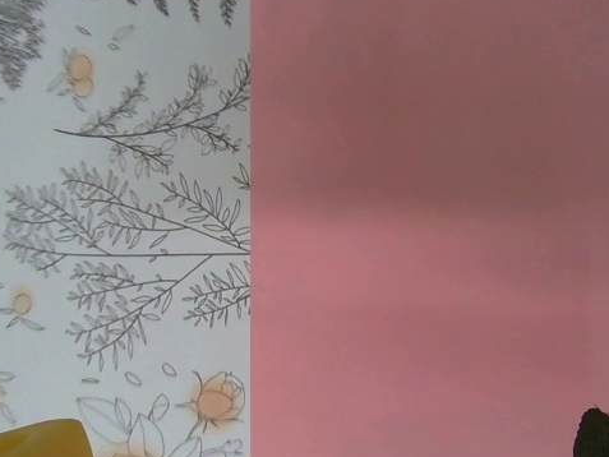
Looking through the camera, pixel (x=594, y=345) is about 13.7cm away.
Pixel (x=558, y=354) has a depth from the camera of 14.0cm.
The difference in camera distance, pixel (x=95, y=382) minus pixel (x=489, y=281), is 4.2cm.
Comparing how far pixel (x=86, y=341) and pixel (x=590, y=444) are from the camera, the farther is pixel (x=86, y=341).
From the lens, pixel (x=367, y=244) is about 15.9cm away.
